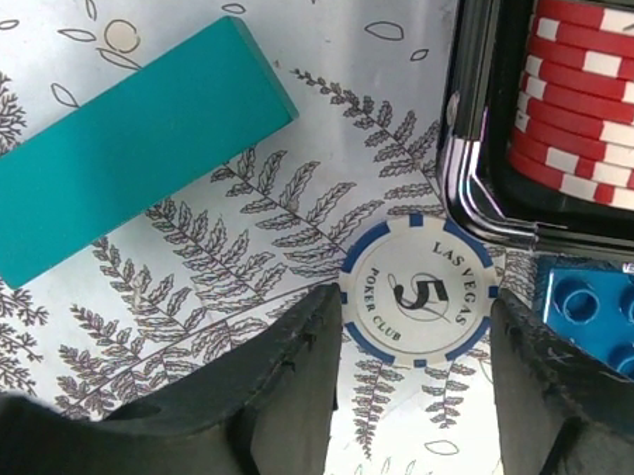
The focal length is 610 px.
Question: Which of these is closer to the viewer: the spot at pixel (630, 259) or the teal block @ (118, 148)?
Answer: the spot at pixel (630, 259)

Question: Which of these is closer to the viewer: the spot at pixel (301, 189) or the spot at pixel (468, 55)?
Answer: the spot at pixel (468, 55)

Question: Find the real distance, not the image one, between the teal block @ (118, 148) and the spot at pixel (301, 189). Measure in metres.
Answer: around 0.040 m

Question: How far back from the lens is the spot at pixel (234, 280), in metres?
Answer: around 0.155 m

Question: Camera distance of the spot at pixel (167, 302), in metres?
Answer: around 0.159 m

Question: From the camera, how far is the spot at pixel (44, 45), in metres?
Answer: around 0.145 m

